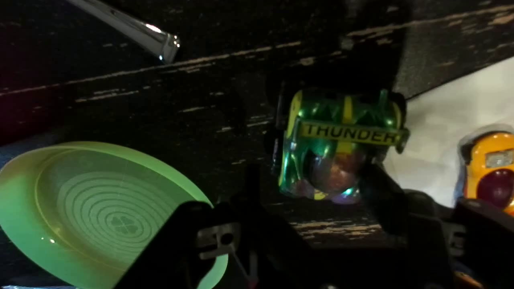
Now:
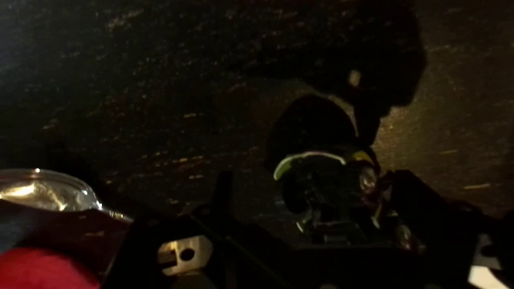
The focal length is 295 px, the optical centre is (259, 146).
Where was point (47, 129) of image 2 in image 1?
out of view
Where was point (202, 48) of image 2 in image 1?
out of view
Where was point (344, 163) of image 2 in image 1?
moved
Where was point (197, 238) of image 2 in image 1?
on the gripper
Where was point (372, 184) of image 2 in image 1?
moved
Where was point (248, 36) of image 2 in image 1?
out of view
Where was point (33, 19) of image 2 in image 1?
out of view
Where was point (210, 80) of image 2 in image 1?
out of view
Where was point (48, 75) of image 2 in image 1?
out of view
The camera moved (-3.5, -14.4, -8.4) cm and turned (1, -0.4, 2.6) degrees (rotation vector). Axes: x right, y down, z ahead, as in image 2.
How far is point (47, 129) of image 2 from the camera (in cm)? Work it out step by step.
Match in image 1: out of view, so can't triangulate
Estimated depth: about 19.5 cm
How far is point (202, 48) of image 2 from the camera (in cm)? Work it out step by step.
Match in image 1: out of view, so can't triangulate
Estimated depth: about 15.8 cm
